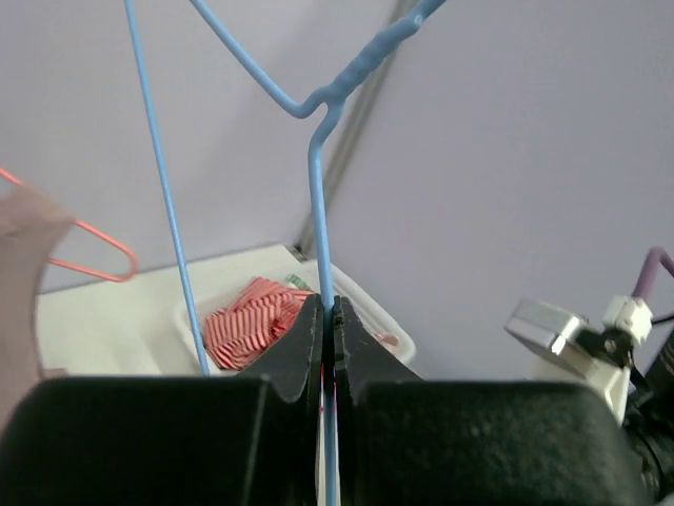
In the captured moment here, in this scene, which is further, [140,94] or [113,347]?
[113,347]

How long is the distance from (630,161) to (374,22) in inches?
19.33

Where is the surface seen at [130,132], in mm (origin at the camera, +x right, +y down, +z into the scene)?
(-295, -176, 576)

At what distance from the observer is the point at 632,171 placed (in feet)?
1.936

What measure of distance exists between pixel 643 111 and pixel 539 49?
0.180 m

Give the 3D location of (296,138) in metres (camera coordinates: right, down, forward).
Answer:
(-0.084, -0.235, 0.816)

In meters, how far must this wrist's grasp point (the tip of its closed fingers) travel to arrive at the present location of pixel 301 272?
0.638

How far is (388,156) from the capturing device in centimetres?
85.8

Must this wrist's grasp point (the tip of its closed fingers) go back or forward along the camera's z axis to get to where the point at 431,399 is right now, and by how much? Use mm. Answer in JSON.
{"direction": "back", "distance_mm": 110}

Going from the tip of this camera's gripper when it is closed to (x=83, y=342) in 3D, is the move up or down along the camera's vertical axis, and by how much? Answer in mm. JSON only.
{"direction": "down", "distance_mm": 109}

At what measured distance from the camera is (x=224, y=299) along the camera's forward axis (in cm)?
65.8

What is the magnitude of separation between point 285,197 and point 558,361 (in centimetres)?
74.8

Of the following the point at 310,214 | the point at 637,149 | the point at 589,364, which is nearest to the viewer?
the point at 589,364

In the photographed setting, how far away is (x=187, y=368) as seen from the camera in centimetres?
64.5

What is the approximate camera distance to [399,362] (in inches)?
3.60

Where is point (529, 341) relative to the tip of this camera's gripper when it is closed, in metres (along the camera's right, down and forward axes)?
(0.113, 0.030, 0.089)

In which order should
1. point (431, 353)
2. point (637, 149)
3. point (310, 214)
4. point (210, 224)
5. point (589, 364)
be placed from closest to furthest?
point (589, 364)
point (637, 149)
point (210, 224)
point (431, 353)
point (310, 214)

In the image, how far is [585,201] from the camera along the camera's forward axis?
0.637 metres

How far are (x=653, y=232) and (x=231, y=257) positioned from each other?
2.502 feet

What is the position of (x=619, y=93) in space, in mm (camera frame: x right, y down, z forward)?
(404, -235, 582)

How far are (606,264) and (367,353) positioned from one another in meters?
0.678

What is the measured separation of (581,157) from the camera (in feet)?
2.061

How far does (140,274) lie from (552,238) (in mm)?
731

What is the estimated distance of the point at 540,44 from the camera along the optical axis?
635 mm

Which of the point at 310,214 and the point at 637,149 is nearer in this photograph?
the point at 637,149

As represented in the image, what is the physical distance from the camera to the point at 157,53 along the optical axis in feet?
1.745
